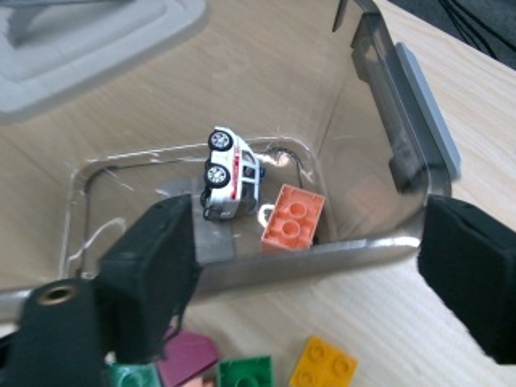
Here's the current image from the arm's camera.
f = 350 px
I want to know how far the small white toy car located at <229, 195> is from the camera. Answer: Maybe 22.9 cm.
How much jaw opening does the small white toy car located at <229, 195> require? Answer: 3.8 cm, roughly.
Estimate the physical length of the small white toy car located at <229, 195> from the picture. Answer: 5.9 cm or so.
